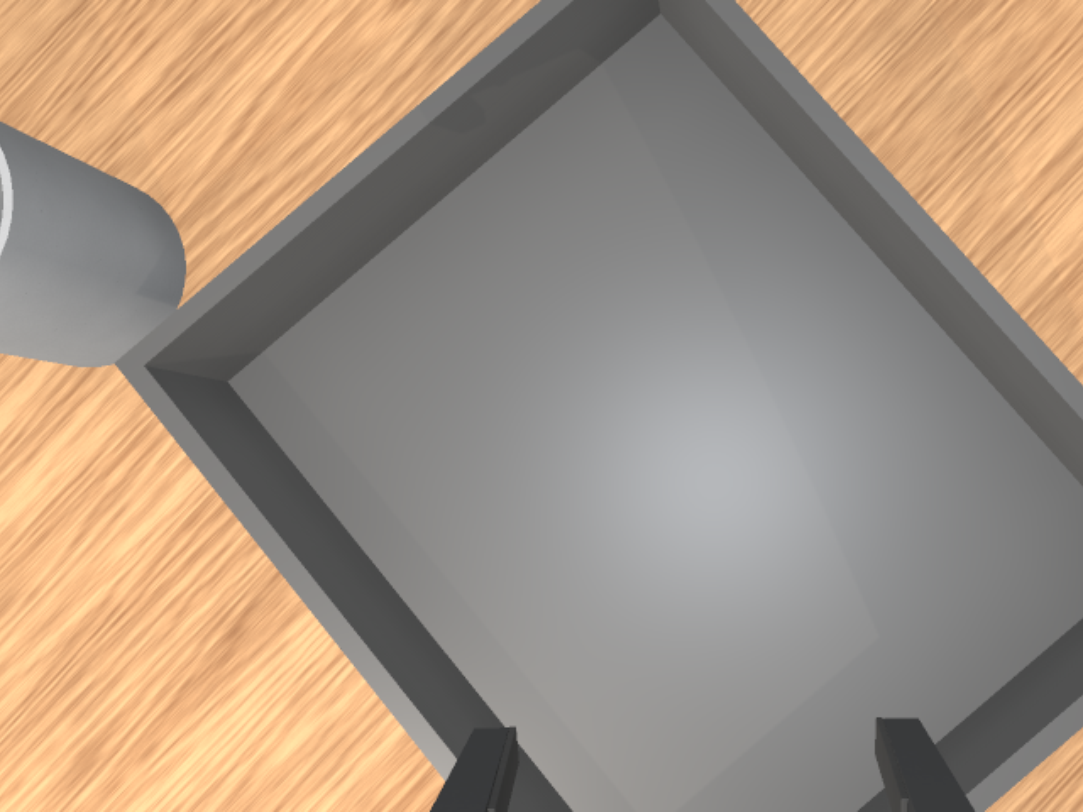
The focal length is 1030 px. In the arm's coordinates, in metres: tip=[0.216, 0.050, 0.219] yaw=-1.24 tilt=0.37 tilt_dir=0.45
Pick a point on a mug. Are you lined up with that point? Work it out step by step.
Mug: pixel (58, 252)
Going straight down, the gripper lands at: (717, 602)
Gap right in the picture ≈ -0.213 m
Gap up in the picture ≈ 0.126 m
Picture right, in the arm's axes = (cos(yaw), sin(yaw)) = (cos(-1.24), sin(-1.24)) = (0.325, -0.946)
Picture up, in the arm's axes = (-sin(yaw), cos(yaw)) = (0.946, 0.325)
Move = gap right × picture right + gap up × picture up = -0.213 × (0.325, -0.946) + 0.126 × (0.946, 0.325) = (0.050, 0.242) m
Goal = tip + move = (0.216, 0.050) + (0.050, 0.242) = (0.266, 0.292) m
Length of the move = √(0.050² + 0.242²) = 0.247 m
Lined up (within 0.02 m)? 0.247 ≥ 0.02, so no
